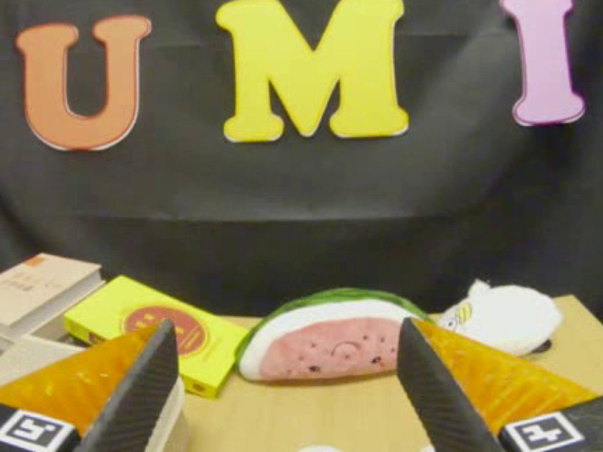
the white plush toy at (505, 315) distance from viewpoint: 59 centimetres.
the spot at (77, 84) depth (from camera): 80 centimetres.
measured depth of the watermelon-slice plush at (325, 337): 61 centimetres.
